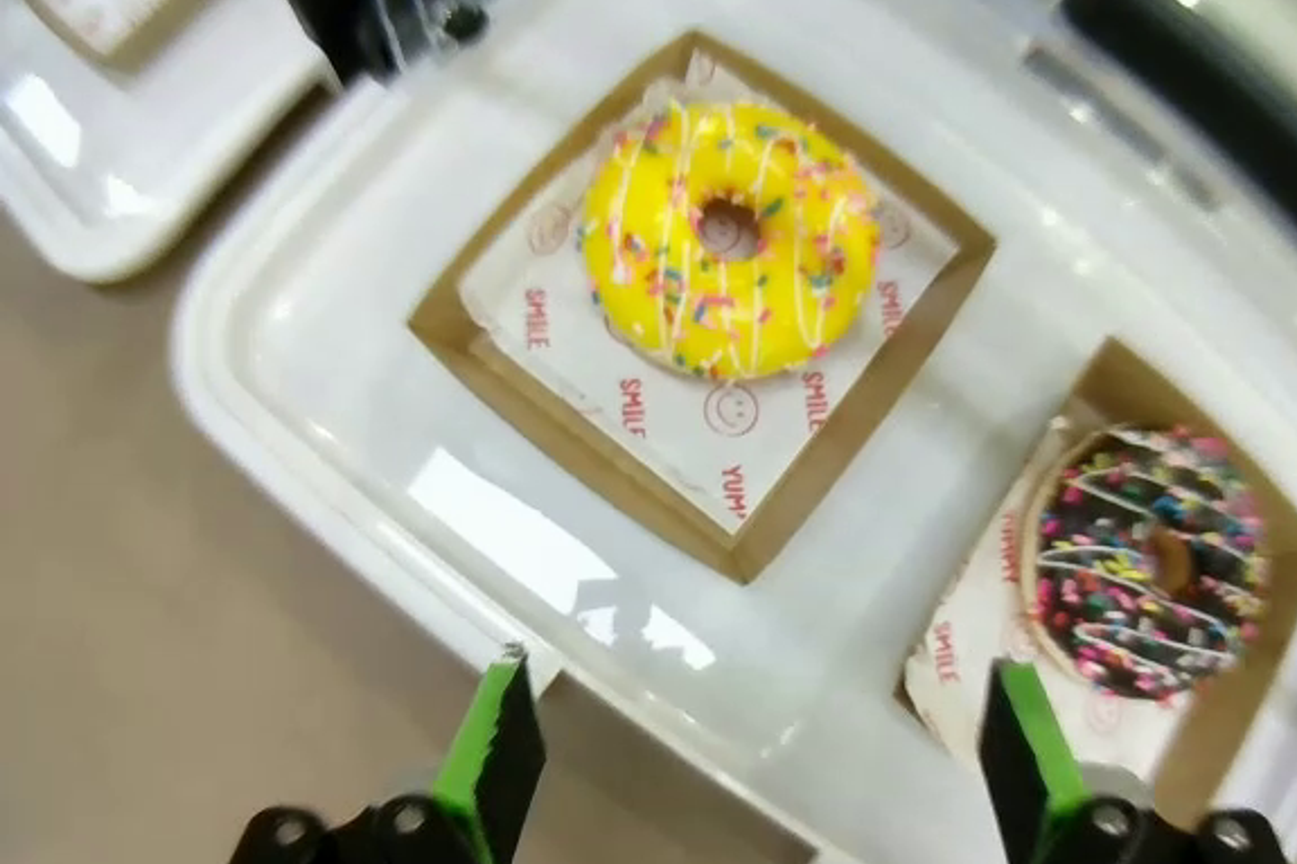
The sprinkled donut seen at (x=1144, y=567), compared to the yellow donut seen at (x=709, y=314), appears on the right side in the image.
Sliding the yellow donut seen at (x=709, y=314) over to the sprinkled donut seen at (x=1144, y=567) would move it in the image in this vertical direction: down.
